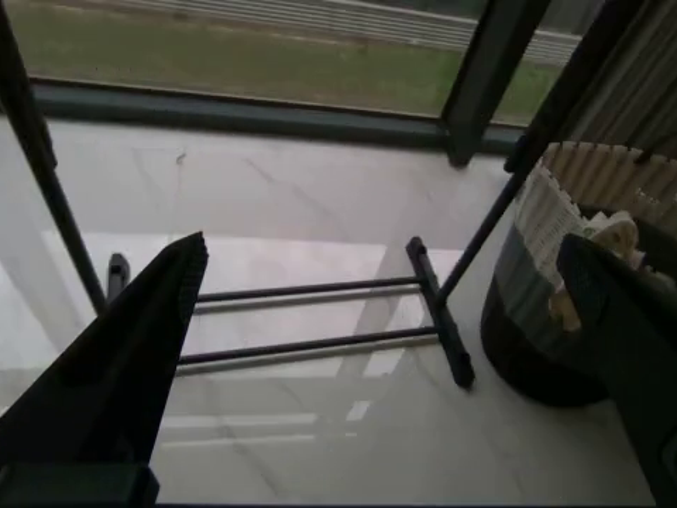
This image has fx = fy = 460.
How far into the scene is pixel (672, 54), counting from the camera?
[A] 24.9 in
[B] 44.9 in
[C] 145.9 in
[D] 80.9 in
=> B
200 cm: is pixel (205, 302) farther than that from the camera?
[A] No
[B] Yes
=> A
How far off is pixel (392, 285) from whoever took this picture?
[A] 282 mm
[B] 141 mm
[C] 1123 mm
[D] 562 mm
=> C
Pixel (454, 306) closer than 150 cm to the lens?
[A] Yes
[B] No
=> A
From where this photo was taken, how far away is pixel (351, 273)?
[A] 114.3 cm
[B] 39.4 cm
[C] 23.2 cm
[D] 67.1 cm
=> A
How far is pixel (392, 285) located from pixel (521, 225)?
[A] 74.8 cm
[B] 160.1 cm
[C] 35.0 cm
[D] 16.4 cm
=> C
